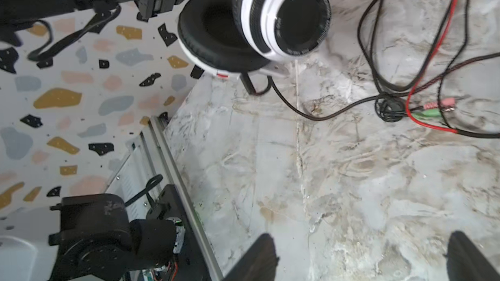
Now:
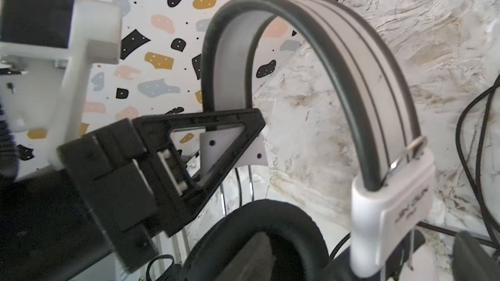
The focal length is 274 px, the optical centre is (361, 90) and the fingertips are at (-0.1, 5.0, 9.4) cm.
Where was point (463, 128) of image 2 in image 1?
[363, 25]
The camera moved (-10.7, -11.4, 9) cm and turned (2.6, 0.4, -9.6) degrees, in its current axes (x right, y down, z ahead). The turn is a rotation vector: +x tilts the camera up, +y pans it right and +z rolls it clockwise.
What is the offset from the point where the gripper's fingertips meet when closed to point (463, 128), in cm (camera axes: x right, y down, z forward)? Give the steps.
In image 1: (363, 25)
Lens distortion: small
Without the rotation = (363, 25) rotated by (-2.6, -0.4, 9.6) degrees = (371, 39)
Shift in x = 371 - 463 = -92 px
Pixels from centre = 371 - 361 = 10 px
Depth = (focal length × move right - pixels from centre × move ahead) / shift = (274 × (-10.7) - 10 × 9) / (-92) = (-2931.8 - 90) / (-92) = -3021.8 / (-92) = 32.8 cm
Right of the camera ≈ 12.2 cm
Down from the camera ≈ 4.3 cm
From the fingertips = (right, down, depth) - fingertips = (12.2, 4.3, 32.8) - (-0.1, 5.0, 9.4) = (12.3, -0.7, 23.4) cm
Is that point where the fingertips would close? no
